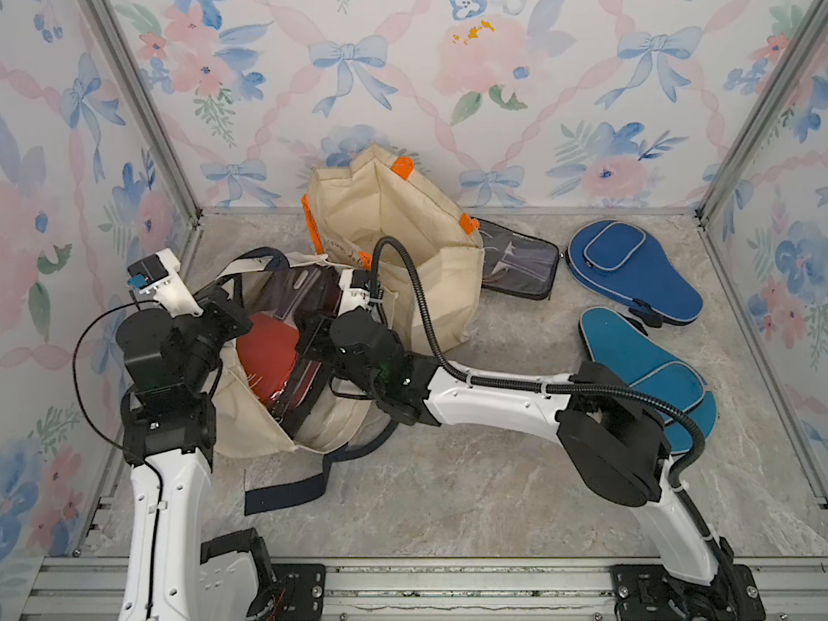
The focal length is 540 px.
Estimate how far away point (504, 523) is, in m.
0.82
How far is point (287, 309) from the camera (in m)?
0.85
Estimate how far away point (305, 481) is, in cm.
85.7
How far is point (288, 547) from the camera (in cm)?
79.8
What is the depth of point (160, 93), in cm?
102.7
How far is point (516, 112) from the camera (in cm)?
107.2
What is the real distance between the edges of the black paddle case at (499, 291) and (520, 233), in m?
0.16
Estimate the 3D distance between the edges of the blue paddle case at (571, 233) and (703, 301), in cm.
28.6
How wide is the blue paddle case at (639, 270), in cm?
16.6
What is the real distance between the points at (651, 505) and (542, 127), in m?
0.77
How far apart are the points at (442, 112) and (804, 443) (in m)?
0.90
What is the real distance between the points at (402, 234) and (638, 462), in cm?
63.6
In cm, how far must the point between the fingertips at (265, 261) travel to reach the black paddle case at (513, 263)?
54.4
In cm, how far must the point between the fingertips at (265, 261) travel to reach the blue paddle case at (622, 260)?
70.9
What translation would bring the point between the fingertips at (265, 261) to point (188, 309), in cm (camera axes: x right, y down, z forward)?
-6.7, 5.9, -9.3
